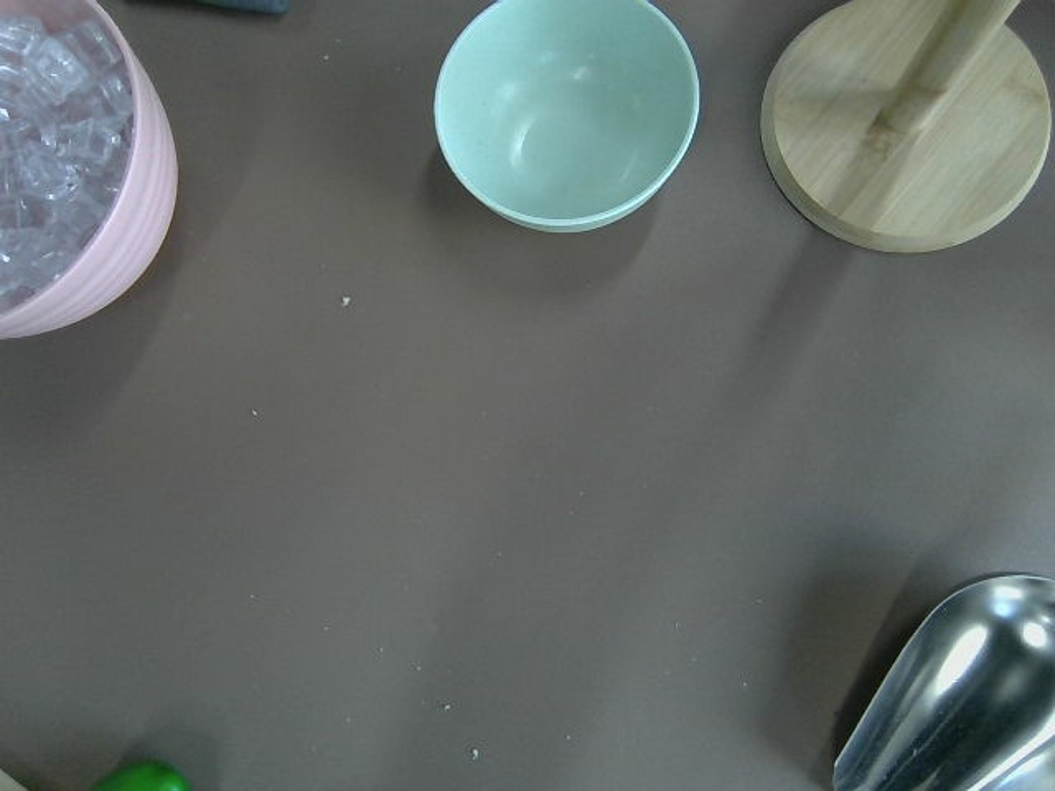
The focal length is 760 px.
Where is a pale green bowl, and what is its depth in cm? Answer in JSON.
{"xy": [569, 98], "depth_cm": 43.5}
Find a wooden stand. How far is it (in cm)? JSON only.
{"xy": [907, 107], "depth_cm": 39.0}
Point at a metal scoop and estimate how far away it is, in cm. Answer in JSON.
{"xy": [958, 717], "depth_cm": 35.9}
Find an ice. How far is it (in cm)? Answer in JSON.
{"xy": [63, 81], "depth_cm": 40.6}
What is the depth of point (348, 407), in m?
0.43
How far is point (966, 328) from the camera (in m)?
0.40
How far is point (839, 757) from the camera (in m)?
0.36
